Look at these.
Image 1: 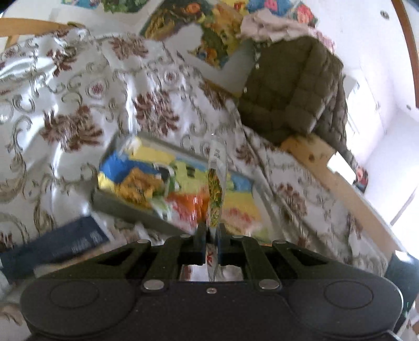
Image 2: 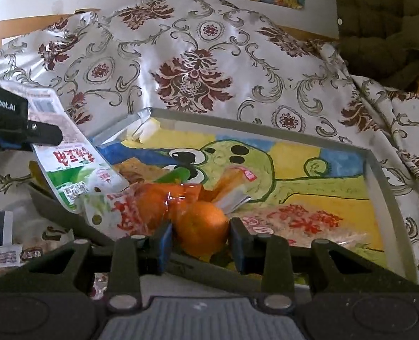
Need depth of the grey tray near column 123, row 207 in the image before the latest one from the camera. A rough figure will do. From the lens, the grey tray near column 123, row 207 in the image before the latest one is about 24 cm away.
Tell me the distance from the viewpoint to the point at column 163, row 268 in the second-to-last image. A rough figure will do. Looking through the camera, the point at column 163, row 268 in the second-to-last image is about 7 cm away.
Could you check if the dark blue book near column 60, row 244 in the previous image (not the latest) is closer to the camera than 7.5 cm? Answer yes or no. no
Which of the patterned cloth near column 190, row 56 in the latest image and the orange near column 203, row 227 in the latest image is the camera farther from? Looking at the patterned cloth near column 190, row 56 in the latest image and the orange near column 203, row 227 in the latest image, the one further back is the patterned cloth.
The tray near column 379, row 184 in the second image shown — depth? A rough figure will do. Judging by eye, the tray near column 379, row 184 in the second image shown is 27 cm from the camera.
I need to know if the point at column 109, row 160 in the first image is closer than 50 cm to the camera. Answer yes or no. yes
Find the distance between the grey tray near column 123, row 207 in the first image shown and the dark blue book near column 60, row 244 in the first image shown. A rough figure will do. The distance of the grey tray near column 123, row 207 in the first image shown from the dark blue book near column 60, row 244 in the first image shown is about 11 cm.
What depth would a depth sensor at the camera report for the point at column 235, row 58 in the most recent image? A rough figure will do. Along the camera's viewing axis, the point at column 235, row 58 in the most recent image is 54 cm out.
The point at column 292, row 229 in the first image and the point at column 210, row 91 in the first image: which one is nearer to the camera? In the depth comparison of the point at column 292, row 229 in the first image and the point at column 210, row 91 in the first image, the closer one is the point at column 292, row 229 in the first image.
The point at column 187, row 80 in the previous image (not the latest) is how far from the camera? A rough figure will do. Along the camera's viewing axis, the point at column 187, row 80 in the previous image (not the latest) is 66 cm out.
